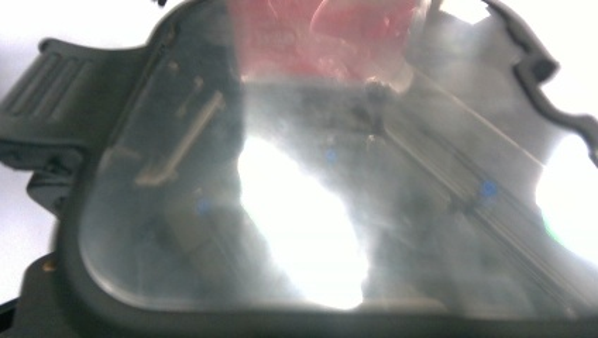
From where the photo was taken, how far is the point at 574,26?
206 mm

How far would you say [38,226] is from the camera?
135mm
